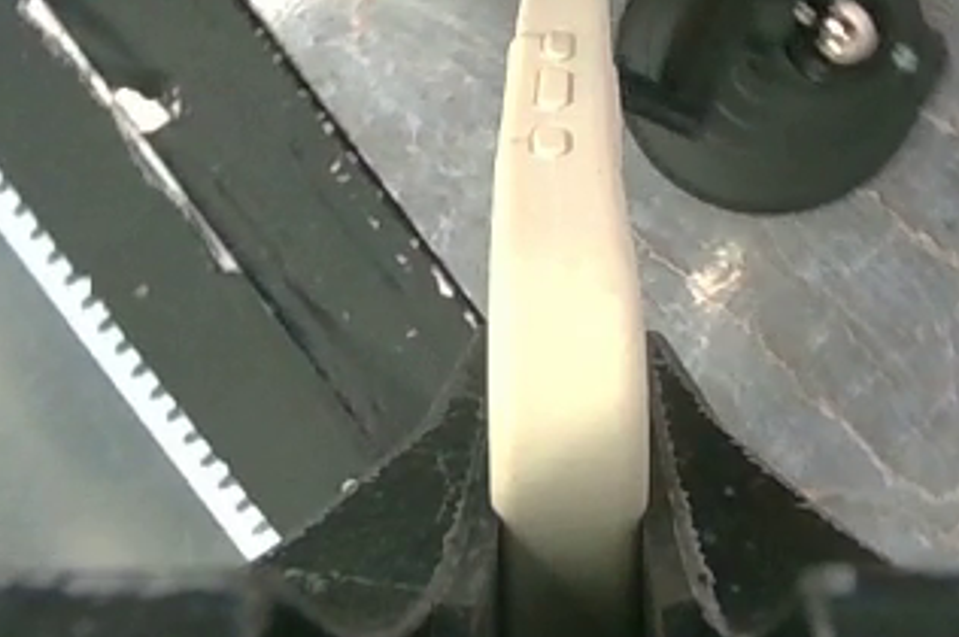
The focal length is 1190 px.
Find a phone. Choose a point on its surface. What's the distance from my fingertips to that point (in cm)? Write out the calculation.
Where the fingertips would meet: pixel (580, 359), depth ≈ 14.9 cm
Phone: pixel (556, 195), depth ≈ 11.0 cm
Forward = object depth - fingertip depth = 11.0 - 14.9 = -3.9 cm
Right of the fingertips ≈ -0.2 cm
Down from the fingertips ≈ -2.1 cm
Distance = √(forward² + right² + down²) = √((-3.9)² + (-0.2)² + (-2.1)²) = 4.4 cm
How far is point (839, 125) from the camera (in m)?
0.411
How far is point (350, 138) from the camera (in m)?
0.446
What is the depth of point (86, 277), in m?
0.450
